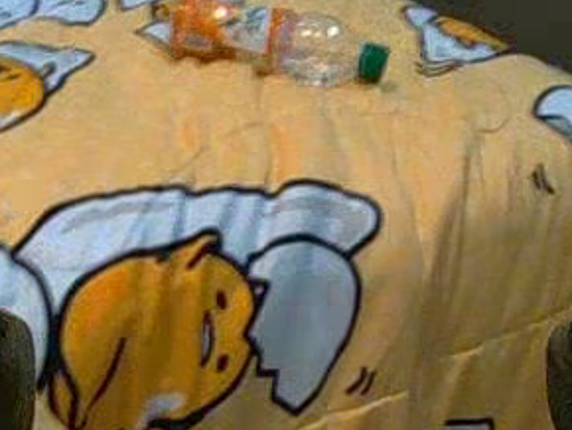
(1) How far away from the viewer does the surface at <407, 231> sit?
1) 192.6 cm
2) 104.1 cm
3) 56.2 cm
4) 356.5 cm
Solution: 3) 56.2 cm
(2) which one closer to camera, the surface at <148, 20> or the surface at <352, 283>?
1) the surface at <352, 283>
2) the surface at <148, 20>
Solution: 1) the surface at <352, 283>
(3) So how far away from us is the surface at <231, 419> in this picture?
1) 95.7 cm
2) 50.4 cm
3) 26.5 cm
Solution: 2) 50.4 cm
(4) What's the depth of the surface at <139, 391> in this frame?
1) 89.2 cm
2) 46.6 cm
Solution: 2) 46.6 cm
(5) What's the depth to the surface at <283, 212>?
1) 26.3 cm
2) 53.0 cm
Solution: 2) 53.0 cm
(6) does the surface at <377, 393> exceed 30 cm in distance from the camera
1) No
2) Yes
Solution: 2) Yes
(7) how far the surface at <377, 393> from the surface at <139, 391>
1) 35.5 cm
2) 8.7 cm
3) 71.6 cm
4) 17.6 cm
Solution: 4) 17.6 cm
